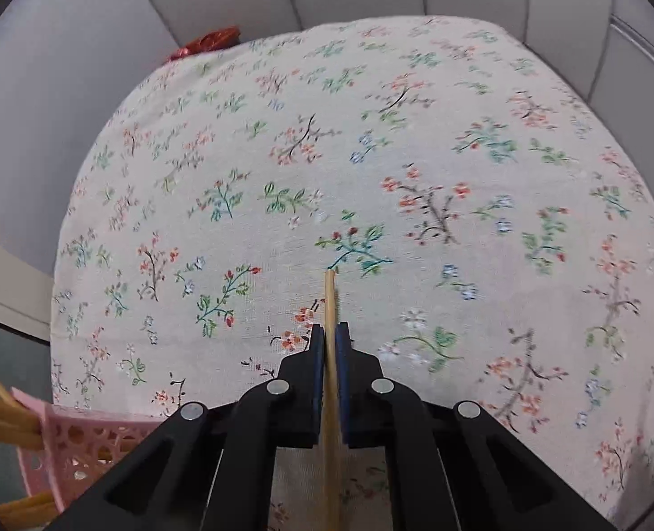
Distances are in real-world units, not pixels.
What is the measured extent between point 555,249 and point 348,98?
19.2 centimetres

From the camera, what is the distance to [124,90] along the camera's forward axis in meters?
0.426

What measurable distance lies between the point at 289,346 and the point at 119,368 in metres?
0.149

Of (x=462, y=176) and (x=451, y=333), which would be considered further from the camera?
(x=462, y=176)

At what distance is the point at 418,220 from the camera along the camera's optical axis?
0.148m

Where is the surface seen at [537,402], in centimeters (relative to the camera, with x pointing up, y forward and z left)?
(-6.8, 9.4, -10.3)

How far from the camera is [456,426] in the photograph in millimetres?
61

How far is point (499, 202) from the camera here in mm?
139

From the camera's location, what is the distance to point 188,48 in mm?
557

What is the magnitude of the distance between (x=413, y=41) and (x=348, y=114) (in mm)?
157

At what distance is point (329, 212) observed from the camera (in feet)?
0.535

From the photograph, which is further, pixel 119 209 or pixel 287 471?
pixel 119 209

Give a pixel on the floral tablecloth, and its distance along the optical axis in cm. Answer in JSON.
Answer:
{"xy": [470, 171], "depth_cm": 15.1}

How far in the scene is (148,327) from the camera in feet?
0.542

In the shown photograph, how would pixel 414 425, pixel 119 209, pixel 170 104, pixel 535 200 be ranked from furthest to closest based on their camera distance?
pixel 170 104 → pixel 119 209 → pixel 535 200 → pixel 414 425

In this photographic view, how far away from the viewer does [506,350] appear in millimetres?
110

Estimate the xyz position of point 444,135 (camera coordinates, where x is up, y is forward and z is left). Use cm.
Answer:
(9.0, 16.5, -8.2)

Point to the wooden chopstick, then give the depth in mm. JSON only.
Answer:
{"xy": [331, 310], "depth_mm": 134}

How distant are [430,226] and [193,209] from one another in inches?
6.63
